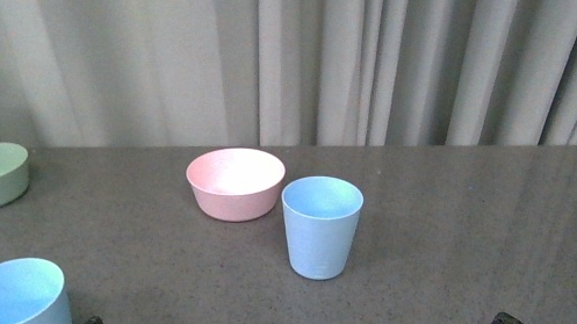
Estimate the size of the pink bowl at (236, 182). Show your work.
Actual size ≈ 11.4 cm
Edges: (190, 184), (280, 184)
Size in the image = 280 - 190 = 90 px
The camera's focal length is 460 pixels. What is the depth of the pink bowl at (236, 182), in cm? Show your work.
Distance from the camera = focal length · actual size / size in the image = 460 · 11.4 / 90 = 58.3 cm
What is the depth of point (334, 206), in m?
0.476
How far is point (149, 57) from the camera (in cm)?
67.6
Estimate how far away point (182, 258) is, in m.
0.502
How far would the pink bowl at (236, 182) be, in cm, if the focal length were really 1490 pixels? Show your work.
Distance from the camera = focal length · actual size / size in the image = 1490 · 11.4 / 90 = 188.7 cm
